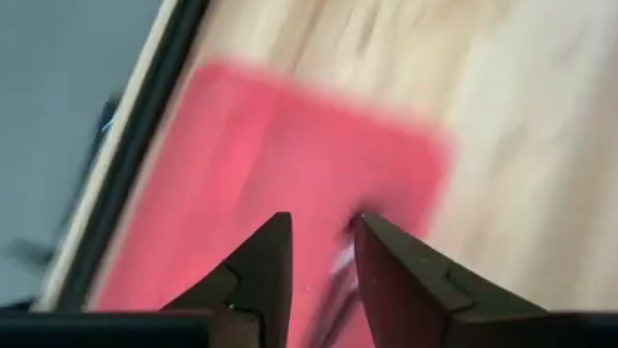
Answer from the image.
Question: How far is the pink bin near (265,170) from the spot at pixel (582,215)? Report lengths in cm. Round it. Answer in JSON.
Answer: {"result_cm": 24}

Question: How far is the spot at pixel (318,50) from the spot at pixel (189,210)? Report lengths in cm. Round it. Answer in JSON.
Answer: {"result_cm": 18}

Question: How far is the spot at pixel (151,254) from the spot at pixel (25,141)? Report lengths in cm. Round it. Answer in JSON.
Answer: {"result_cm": 132}

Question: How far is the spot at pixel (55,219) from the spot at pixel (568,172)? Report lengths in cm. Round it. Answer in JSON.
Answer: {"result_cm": 140}

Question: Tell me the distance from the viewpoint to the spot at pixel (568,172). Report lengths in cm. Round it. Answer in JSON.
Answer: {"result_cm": 31}

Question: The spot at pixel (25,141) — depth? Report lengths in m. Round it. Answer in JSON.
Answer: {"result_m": 1.33}

